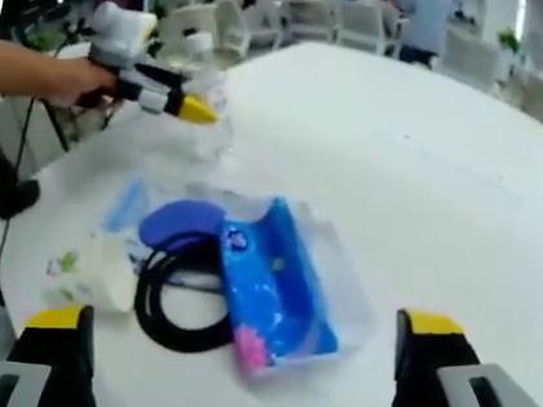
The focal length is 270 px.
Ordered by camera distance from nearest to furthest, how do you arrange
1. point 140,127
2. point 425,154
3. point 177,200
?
point 177,200 → point 425,154 → point 140,127

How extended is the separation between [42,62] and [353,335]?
396 millimetres

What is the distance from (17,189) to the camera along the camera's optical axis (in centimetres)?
31.1

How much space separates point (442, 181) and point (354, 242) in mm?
197

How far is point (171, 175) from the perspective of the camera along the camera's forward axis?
14.35 inches

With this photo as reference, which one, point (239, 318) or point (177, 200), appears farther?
point (177, 200)

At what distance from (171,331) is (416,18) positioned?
2.736m

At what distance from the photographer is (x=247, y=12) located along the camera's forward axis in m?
2.047

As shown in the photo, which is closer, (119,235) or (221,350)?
(221,350)

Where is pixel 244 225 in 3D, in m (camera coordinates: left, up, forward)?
(0.023, -0.019, 0.240)

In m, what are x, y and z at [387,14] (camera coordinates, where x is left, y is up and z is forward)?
(-1.142, 1.714, 1.936)

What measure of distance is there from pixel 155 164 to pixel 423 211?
381 mm

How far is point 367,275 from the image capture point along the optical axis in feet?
0.832

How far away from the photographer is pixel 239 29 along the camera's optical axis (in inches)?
81.28

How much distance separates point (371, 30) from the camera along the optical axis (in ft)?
6.417

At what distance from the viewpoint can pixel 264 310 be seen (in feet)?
0.639

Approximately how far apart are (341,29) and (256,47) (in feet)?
2.773

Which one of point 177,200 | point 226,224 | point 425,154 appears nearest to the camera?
point 226,224

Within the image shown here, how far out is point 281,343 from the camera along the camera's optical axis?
0.594 ft

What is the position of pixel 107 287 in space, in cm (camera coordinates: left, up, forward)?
(13.0, -7.0, 18.5)

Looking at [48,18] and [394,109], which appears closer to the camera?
[394,109]

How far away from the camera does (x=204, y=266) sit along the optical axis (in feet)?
0.824

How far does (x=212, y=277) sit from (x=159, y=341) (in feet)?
0.259
